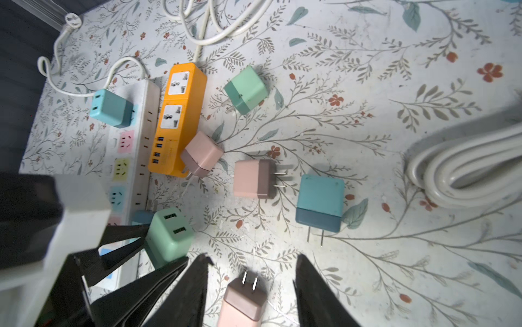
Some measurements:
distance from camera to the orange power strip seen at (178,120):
10.3 in.
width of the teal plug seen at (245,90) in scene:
1.8 in.
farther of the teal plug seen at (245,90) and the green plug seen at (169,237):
The teal plug.
